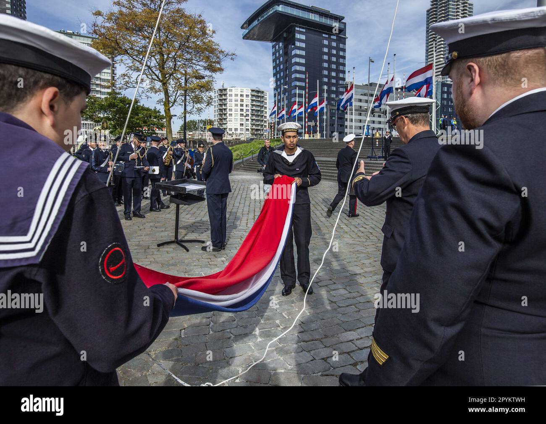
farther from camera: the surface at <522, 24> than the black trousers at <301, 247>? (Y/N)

N

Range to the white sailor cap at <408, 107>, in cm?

289.3

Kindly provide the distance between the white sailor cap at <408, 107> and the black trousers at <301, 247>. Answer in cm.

188.1

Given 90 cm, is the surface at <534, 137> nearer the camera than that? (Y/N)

N

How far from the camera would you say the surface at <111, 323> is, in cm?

152.7

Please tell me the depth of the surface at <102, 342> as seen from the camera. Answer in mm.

1526

